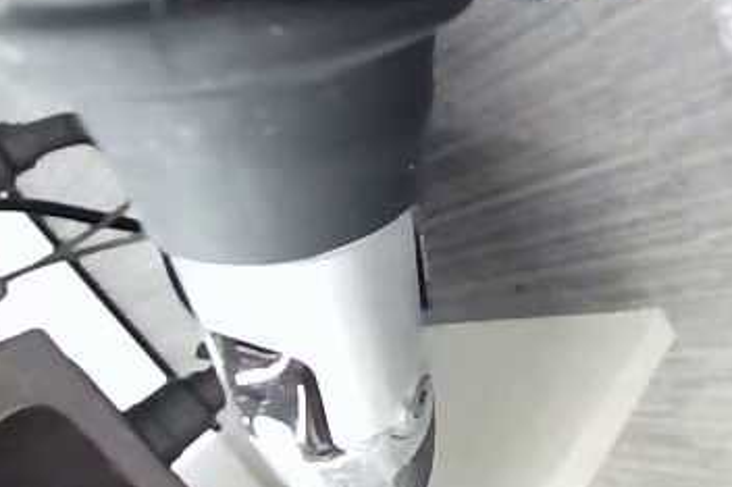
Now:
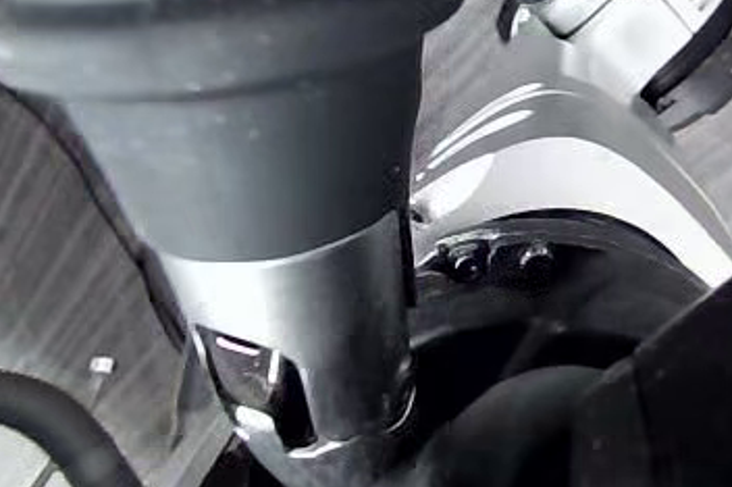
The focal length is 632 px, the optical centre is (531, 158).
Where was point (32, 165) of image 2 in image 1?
out of view
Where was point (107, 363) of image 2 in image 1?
hidden
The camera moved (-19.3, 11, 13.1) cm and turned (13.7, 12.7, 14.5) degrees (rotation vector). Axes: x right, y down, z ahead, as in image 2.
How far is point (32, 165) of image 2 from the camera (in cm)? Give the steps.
Same point in image 1: out of view, so can't triangulate
Estimated depth ≈ 90.5 cm
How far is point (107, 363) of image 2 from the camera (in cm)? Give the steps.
Same point in image 1: hidden, so can't triangulate
Estimated depth ≈ 107.9 cm
